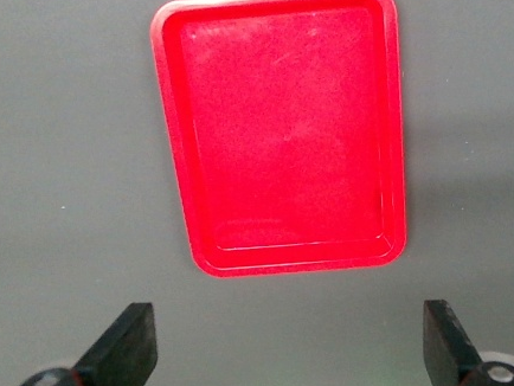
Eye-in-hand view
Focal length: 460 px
<question>From the fingertips, how far forward (along the gripper axis) is the red tray at pixel (281, 81)?
A. 8.5 inches B. 15.1 inches</question>
<answer>B</answer>
<question>In end-effector terms, how much left/right and up/down until the tool tip points at the red tray at pixel (281, 81)?
A. 1.4 inches to the left / 4.7 inches down B. 1.4 inches to the left / 4.7 inches up C. 1.4 inches to the right / 4.7 inches down D. 1.4 inches to the right / 4.7 inches up</question>
<answer>B</answer>
